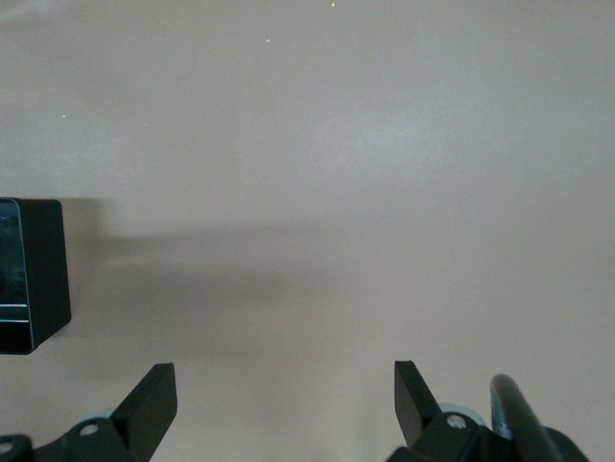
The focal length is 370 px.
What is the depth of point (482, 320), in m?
0.637
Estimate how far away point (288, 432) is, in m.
0.685
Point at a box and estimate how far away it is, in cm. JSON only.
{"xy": [39, 280], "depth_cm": 57.0}
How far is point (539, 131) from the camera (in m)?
0.587
